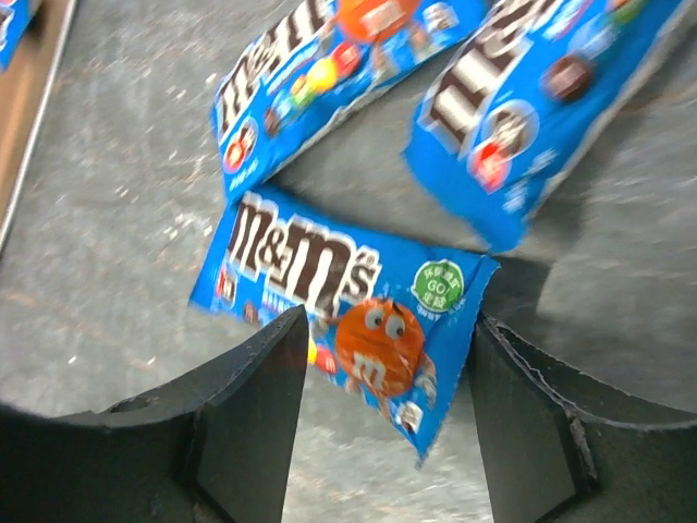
**Question:** What is the distance between the spot at (10, 192) and the spot at (175, 113), measured point to point, in cm?
**Answer:** 23.3 centimetres

**Question:** Along the viewing direction, how far away is the spot at (477, 86), in cm?
**Answer:** 12.3 centimetres

**Question:** What's the 3D distance the spot at (459, 28) to the spot at (193, 411), in cm?
**Answer:** 13.2 centimetres

**Question:** I want to know how far the spot at (301, 293) is from the camera. Give it in cm.
**Answer:** 16.9 centimetres

